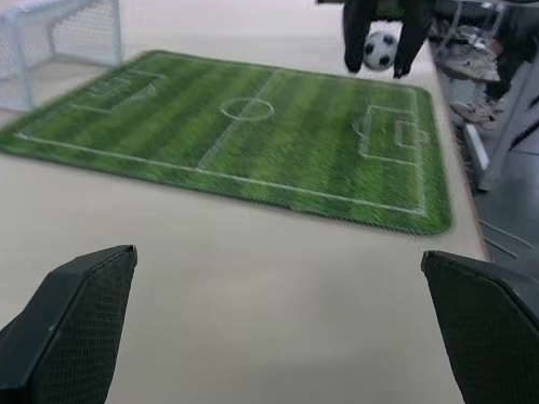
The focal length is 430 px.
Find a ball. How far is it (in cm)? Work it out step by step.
Pixel: (379, 50)
Opposite edges: (365, 47), (395, 53)
Span in the image = sqrt((395 - 365)^2 + (53 - 47)^2) = 31 px
Actual span: about 2.0 cm
Depth = focal length * actual span / span in the image = 430 * 2.0 / 31 = 27.7 cm
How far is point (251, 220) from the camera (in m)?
0.18
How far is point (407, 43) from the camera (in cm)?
26.9
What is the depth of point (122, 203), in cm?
18.6
